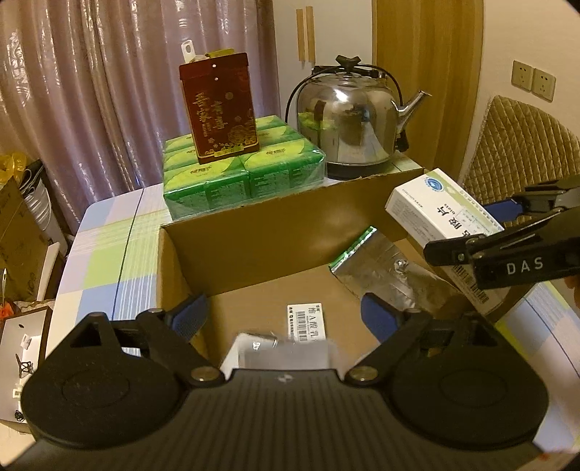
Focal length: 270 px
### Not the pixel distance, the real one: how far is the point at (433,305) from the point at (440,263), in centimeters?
They're about 12.1 centimeters apart.

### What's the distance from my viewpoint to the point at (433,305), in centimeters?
The point at (433,305) sits about 25.5 centimeters away.

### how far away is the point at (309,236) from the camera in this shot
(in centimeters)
About 32.7 centimeters.

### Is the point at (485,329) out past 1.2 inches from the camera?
Yes

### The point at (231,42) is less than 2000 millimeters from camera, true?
Yes

